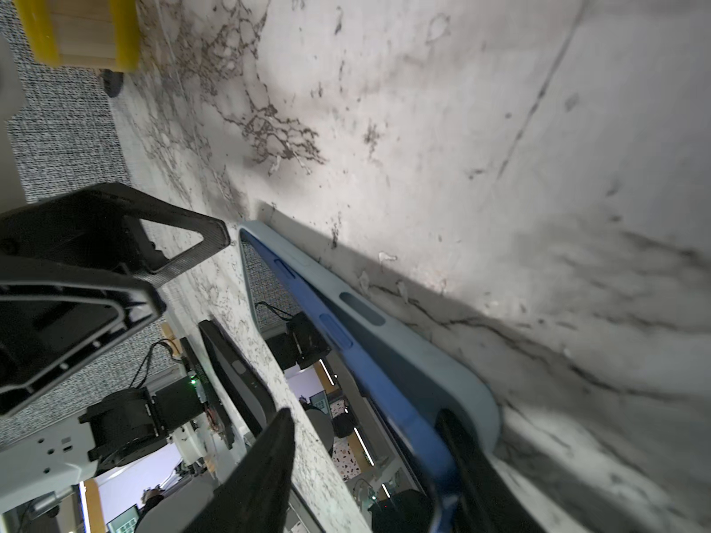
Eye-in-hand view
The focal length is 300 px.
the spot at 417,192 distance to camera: 8.4 centimeters
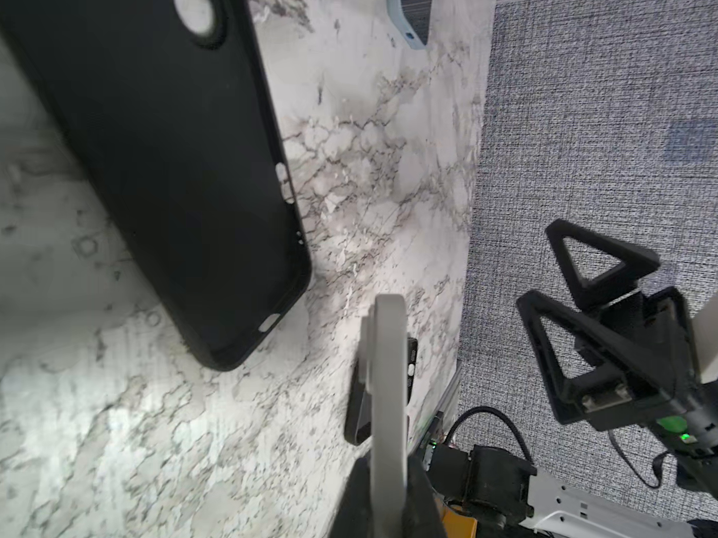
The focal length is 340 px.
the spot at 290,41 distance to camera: 17.2 centimeters
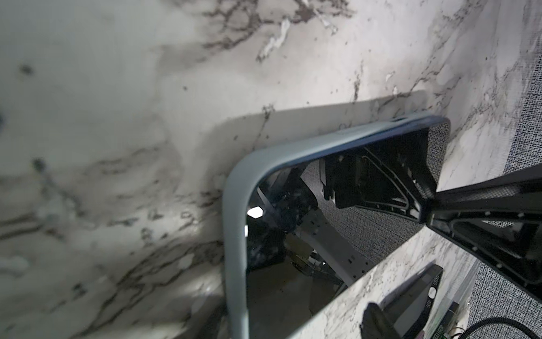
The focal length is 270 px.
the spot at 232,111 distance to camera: 7.9 centimeters
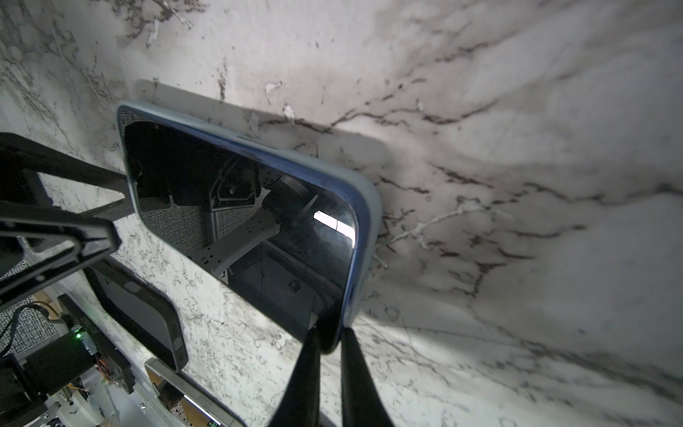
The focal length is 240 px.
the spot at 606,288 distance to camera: 6.2 centimeters
